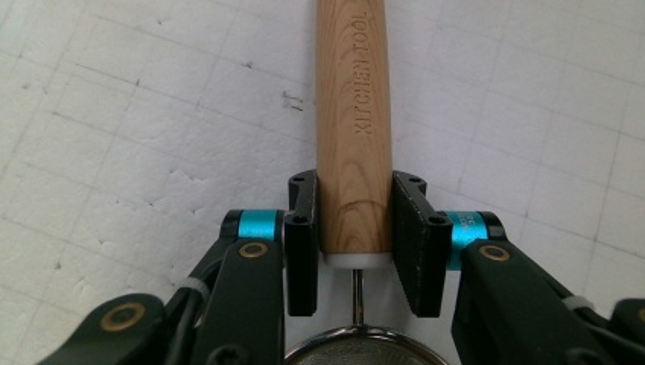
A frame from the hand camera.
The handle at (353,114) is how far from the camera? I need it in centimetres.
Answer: 8.5 centimetres
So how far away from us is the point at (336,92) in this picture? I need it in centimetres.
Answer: 8.6 centimetres
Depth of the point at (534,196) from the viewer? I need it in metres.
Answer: 0.111 metres
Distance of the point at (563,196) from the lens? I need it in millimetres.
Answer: 111 millimetres
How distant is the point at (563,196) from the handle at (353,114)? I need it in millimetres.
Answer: 81 millimetres
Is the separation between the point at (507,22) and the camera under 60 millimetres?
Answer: no
